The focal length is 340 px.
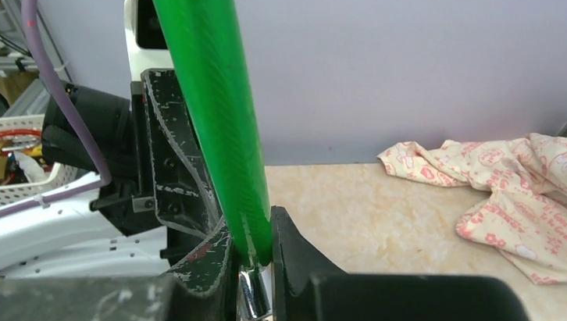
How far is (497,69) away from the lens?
2.098ft

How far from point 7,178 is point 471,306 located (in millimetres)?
809

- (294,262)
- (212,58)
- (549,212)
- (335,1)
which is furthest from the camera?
(549,212)

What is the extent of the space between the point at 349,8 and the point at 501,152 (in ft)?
1.256

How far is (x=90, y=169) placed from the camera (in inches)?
11.63

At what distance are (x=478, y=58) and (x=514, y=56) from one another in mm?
66

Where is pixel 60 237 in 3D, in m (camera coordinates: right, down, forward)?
(-0.241, 0.083, 0.351)

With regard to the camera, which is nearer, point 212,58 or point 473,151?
point 212,58

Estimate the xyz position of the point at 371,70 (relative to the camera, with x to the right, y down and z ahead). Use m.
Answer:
(0.160, -0.164, 0.627)

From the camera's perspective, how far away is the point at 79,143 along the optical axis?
0.272 m

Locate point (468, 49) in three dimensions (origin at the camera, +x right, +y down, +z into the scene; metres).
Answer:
(0.326, -0.196, 0.608)

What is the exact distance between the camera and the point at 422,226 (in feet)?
2.000

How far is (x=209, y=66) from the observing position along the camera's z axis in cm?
6.3

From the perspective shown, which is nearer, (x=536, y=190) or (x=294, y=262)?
(x=294, y=262)

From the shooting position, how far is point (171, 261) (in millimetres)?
404

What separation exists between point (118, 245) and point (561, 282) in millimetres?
650

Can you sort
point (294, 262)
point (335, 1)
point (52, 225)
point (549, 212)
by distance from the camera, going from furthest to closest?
point (549, 212) > point (335, 1) > point (52, 225) > point (294, 262)

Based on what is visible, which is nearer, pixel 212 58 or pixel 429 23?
pixel 212 58

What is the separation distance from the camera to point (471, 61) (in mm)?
625

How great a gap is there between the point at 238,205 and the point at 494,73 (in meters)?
0.710

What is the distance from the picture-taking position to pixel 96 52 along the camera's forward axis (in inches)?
22.64

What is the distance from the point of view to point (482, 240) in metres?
0.557

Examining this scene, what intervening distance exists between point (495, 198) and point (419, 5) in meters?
0.355
